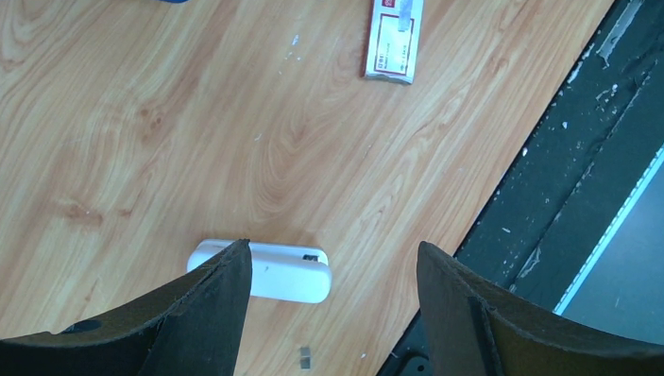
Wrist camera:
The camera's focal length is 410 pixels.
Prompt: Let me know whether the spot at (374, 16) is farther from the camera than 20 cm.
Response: yes

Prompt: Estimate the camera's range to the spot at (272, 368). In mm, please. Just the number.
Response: 355

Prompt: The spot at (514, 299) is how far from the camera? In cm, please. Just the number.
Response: 9.4

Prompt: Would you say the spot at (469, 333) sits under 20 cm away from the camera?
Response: yes

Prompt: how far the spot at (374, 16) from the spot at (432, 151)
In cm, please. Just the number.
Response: 11.7

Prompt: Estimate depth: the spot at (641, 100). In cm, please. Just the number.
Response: 36.5

